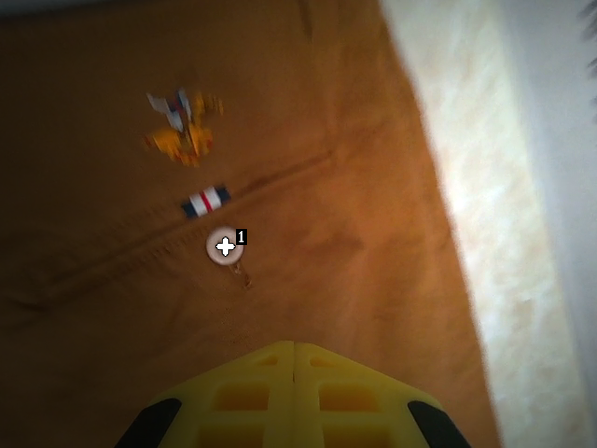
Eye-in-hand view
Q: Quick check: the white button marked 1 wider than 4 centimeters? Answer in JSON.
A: {"estimate": false}
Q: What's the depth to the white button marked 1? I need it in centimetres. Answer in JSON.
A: {"estimate_cm": 18.3}
